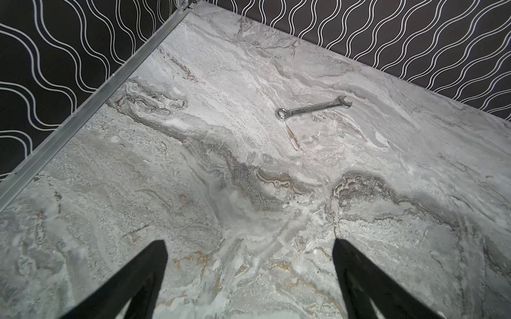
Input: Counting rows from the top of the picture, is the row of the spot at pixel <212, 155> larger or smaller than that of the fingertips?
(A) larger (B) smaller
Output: B
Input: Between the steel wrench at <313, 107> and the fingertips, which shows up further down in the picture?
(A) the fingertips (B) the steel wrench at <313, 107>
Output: A
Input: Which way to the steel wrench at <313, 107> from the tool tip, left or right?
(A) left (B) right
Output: B
